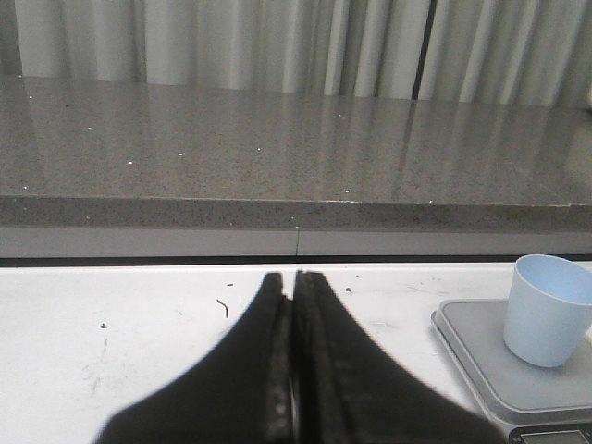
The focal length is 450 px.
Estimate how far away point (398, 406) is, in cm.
6.4
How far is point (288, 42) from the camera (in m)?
1.12
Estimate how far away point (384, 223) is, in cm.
60.3
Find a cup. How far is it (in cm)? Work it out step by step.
Location: (549, 301)
Edges: (542, 365), (557, 257)
Size in pixels = √((557 − 542)² + (365 − 257)²) = 109 px
Physical size ≈ 10.0 cm
Depth = focal length × physical size ÷ size in pixels = 450 × 10.0 ÷ 109 = 41.3 cm
